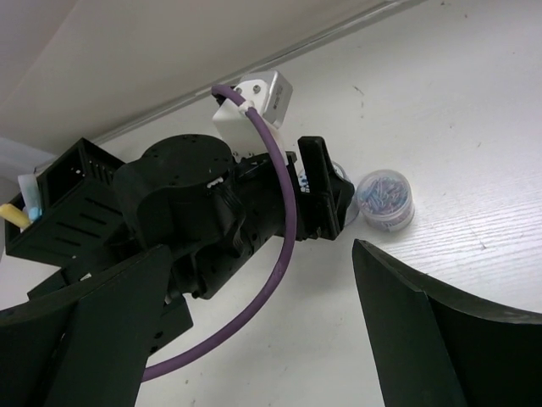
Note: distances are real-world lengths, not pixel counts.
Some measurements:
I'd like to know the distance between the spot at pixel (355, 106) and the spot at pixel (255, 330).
around 342 mm
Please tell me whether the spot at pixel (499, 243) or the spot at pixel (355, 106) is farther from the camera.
the spot at pixel (355, 106)
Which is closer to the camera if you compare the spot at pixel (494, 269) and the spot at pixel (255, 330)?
the spot at pixel (494, 269)
